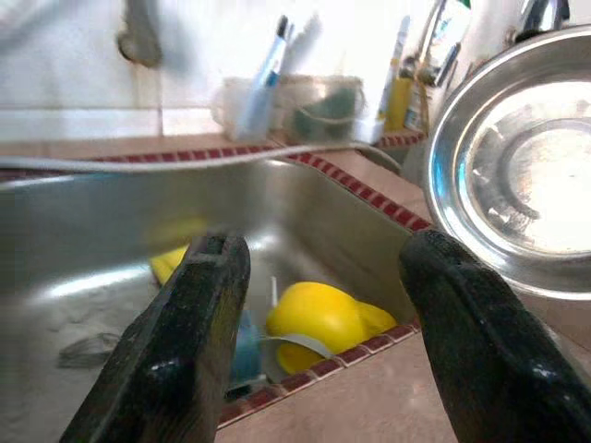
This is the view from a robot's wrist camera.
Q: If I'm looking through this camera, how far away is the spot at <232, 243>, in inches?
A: 3.8 in
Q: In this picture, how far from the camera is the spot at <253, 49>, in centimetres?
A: 50.8 cm
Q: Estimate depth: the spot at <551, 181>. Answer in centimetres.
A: 24.3 cm
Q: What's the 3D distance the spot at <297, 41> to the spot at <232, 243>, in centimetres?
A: 51.6 cm
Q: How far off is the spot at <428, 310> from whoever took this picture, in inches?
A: 3.4 in
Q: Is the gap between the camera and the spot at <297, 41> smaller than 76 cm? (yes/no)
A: Yes
